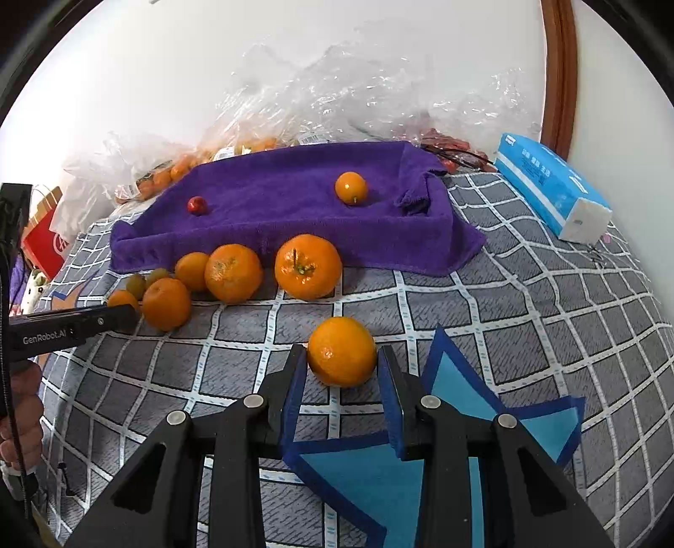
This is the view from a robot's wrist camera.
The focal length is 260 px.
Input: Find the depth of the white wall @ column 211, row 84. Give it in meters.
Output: 0.350
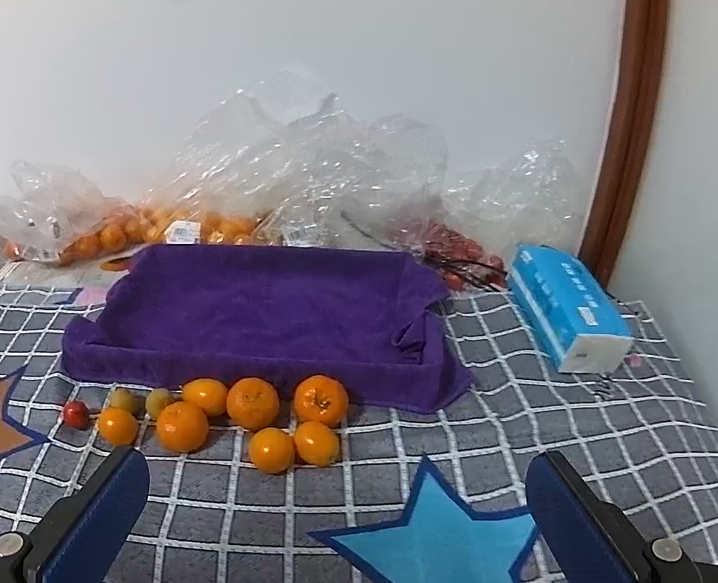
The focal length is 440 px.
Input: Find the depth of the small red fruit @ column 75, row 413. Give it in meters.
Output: 0.308
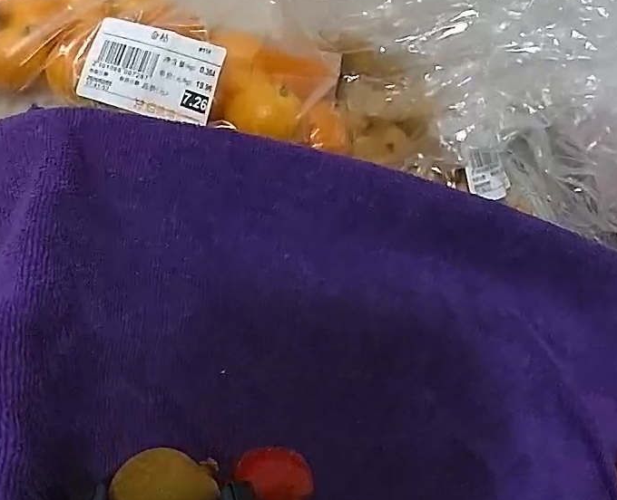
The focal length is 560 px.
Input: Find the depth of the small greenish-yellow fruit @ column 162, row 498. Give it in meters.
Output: 0.105
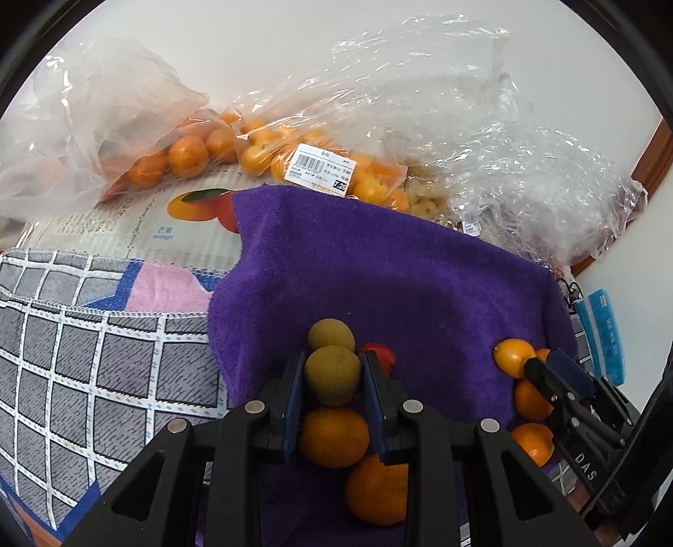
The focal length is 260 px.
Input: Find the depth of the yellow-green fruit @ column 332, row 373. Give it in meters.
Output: 0.103
